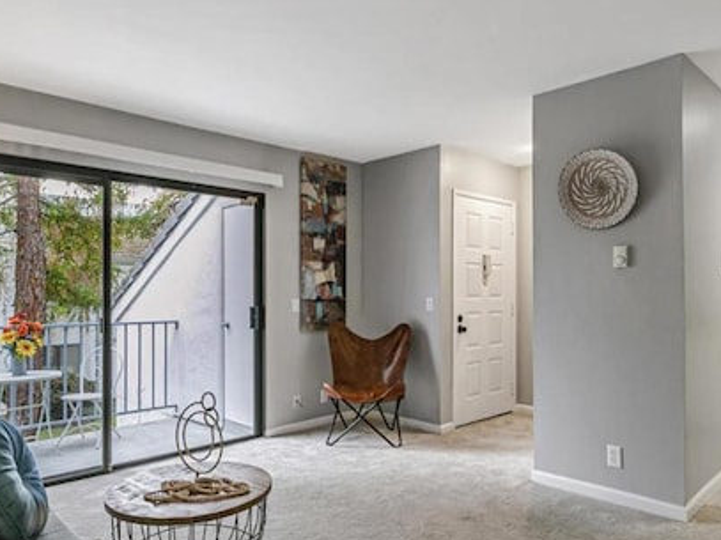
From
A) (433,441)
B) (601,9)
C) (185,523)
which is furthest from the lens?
(433,441)

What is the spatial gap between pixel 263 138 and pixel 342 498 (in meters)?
2.88

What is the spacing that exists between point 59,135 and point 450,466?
11.0 ft

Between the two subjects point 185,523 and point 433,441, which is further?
point 433,441

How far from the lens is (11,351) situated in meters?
4.33

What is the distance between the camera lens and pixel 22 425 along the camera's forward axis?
4.72m

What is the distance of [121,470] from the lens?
389 cm

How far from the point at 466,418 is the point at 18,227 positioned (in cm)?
394

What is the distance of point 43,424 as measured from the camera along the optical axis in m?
4.73

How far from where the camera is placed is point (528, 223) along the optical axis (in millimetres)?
5790

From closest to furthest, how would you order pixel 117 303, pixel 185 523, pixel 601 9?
pixel 185 523 < pixel 601 9 < pixel 117 303

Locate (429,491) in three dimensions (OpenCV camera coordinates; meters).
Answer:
(0.42, 1.36, 3.38)

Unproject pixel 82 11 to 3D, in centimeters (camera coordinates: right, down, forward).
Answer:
(-123, -114, 261)

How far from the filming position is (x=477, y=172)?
5.30 m

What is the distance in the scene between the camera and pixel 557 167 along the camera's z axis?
11.5ft

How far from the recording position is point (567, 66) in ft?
10.6

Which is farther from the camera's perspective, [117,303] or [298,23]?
[117,303]

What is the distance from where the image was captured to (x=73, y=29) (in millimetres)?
2781

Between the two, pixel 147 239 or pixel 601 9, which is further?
pixel 147 239

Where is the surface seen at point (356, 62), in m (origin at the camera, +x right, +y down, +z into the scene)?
(-0.02, -1.13, 3.20)

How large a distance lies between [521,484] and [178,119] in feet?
11.3

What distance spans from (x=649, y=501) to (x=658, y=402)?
1.80ft

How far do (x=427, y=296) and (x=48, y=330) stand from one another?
3.27 meters
